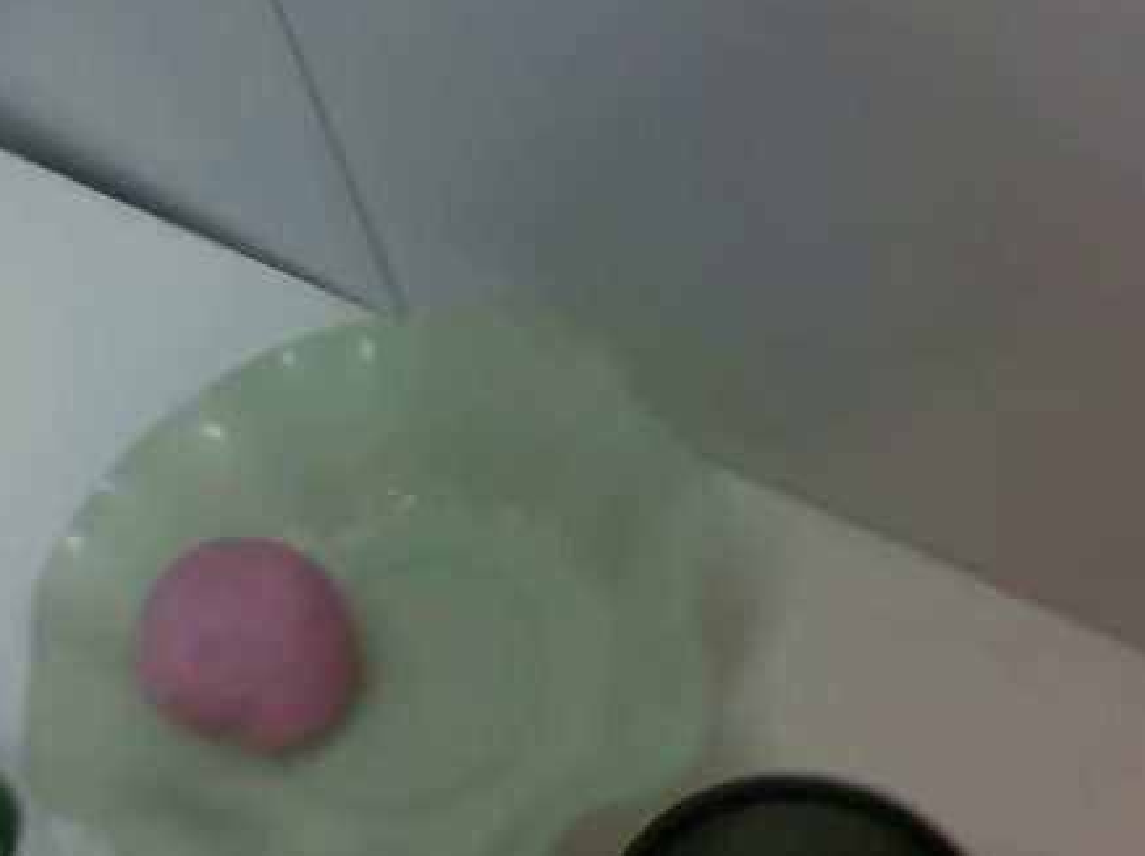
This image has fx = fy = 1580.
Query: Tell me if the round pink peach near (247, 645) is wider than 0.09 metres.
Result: No.
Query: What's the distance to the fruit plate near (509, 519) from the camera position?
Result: 0.527 metres.
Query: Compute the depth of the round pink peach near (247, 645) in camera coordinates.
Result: 0.467 metres.
